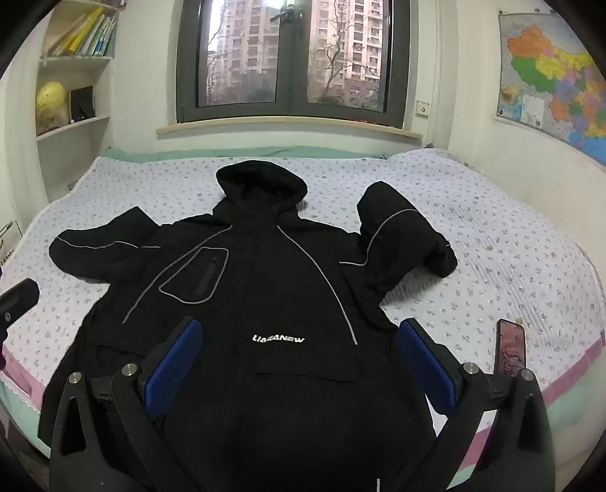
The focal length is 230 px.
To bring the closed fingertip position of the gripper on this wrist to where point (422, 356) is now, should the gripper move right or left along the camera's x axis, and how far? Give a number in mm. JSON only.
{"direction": "right", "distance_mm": 48}

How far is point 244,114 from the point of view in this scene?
3.554 ft

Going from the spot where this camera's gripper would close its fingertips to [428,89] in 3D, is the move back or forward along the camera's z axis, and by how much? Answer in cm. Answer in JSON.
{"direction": "forward", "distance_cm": 75.6}

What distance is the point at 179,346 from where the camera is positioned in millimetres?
80

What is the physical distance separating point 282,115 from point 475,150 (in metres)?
1.019

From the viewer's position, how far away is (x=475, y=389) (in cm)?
5.2

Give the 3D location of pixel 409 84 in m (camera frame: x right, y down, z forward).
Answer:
(0.601, -0.955, 0.949)

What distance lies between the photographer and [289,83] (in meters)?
1.012

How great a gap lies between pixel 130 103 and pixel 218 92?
52.6 centimetres

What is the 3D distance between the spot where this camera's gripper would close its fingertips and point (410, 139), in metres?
1.351

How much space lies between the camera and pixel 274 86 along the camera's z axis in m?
1.024

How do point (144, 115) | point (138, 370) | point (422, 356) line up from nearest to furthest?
point (138, 370)
point (422, 356)
point (144, 115)

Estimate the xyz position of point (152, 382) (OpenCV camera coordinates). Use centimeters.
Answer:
(-5.0, 4.3, 5.8)

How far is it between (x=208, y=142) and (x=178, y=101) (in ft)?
1.259

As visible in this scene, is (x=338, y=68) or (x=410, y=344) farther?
(x=338, y=68)

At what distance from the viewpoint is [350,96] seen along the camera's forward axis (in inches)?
41.88

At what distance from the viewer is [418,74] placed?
85.4 cm

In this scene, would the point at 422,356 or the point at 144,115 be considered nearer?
the point at 422,356

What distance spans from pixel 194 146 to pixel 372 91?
102.1 centimetres

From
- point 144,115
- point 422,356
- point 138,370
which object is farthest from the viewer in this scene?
point 144,115

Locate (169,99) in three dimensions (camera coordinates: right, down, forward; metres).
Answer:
(-0.720, -0.839, 0.898)

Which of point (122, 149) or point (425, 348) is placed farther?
point (122, 149)

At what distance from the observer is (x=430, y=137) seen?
1018mm

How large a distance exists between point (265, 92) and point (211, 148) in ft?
1.406

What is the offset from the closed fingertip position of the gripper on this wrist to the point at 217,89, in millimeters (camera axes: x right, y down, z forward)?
(-473, -955, 867)

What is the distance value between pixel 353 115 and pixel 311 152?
0.367m

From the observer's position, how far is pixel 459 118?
83.6 cm
